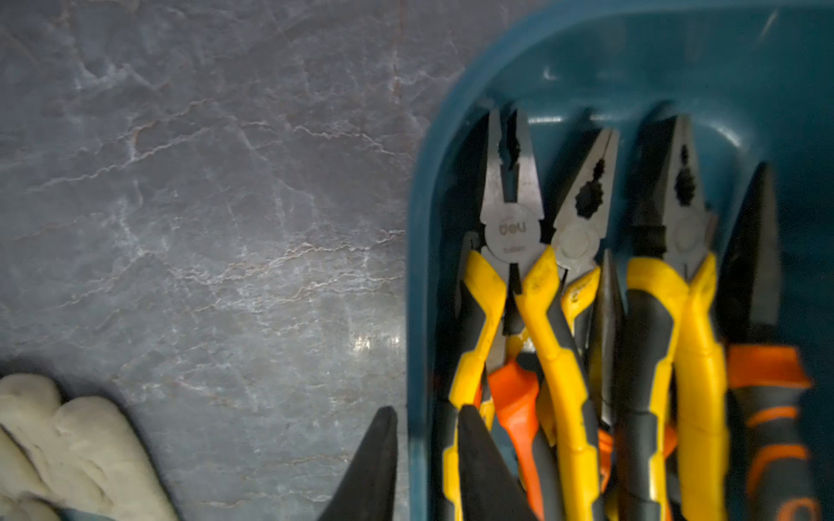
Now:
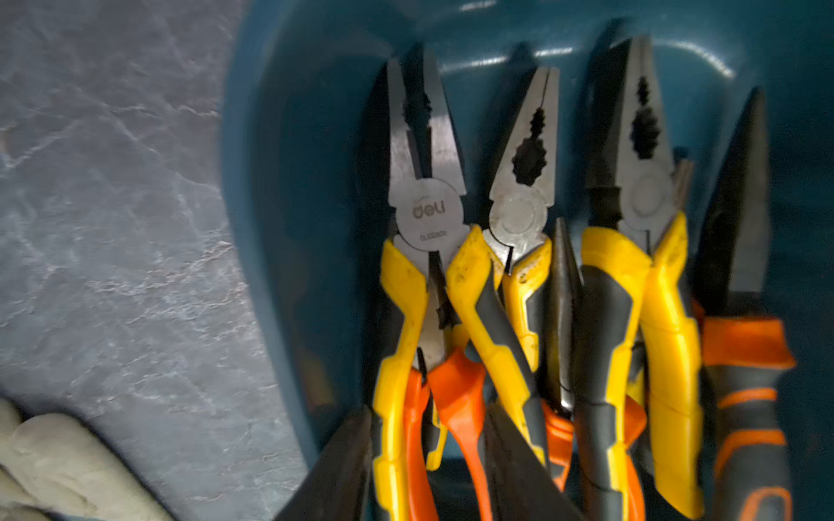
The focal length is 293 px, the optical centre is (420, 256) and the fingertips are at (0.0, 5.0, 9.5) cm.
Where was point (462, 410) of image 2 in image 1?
[521, 411]
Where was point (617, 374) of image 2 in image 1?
[660, 386]
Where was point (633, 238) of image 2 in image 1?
[675, 267]
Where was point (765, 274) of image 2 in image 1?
[778, 310]
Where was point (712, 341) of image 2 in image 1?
[738, 365]
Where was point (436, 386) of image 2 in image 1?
[497, 387]
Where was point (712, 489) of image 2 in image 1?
[742, 506]
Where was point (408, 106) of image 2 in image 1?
[502, 145]
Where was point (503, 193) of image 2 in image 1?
[565, 223]
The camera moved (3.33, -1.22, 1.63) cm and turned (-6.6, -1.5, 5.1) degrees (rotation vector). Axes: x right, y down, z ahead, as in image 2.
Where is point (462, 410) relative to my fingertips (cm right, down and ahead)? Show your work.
In image 1: (521, 411)
Lens distortion: small
Without the rotation = (521, 411) rotated by (6.6, 1.5, -5.1) degrees = (536, 362)
Disparity in x = 536 - 462 = 74 px
Pixels from centre = 536 - 420 = 116 px
Depth = (focal length × move right - pixels from centre × move ahead) / disparity = (293 × 3.33 - 116 × 1.63) / 74 = (975.69 - 189.08) / 74 = 786.61 / 74 = 10.6 cm
Right of the camera ≈ 1.5 cm
Down from the camera ≈ 5.2 cm
From the fingertips = (right, down, depth) - fingertips = (1.5, 5.2, 10.6) - (0.0, 5.0, 9.5) = (1.5, 0.2, 1.1) cm
Would closing now pinch that exact spot? maybe
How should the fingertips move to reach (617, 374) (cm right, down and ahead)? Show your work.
In image 1: (660, 386)
Lens distortion: small
Without the rotation = (660, 386) rotated by (6.6, 1.5, -5.1) degrees = (672, 328)
Disparity in x = 672 - 617 = 55 px
Pixels from centre = 672 - 420 = 252 px
Depth = (focal length × move right - pixels from centre × move ahead) / disparity = (293 × 3.33 - 252 × 1.63) / 55 = (975.69 - 410.76) / 55 = 564.93 / 55 = 10.3 cm
Right of the camera ≈ 6.9 cm
Down from the camera ≈ 3.9 cm
From the fingertips = (right, down, depth) - fingertips = (6.9, 3.9, 10.3) - (0.0, 5.0, 9.5) = (6.9, -1.1, 0.8) cm
Would closing now pinch that exact spot? no
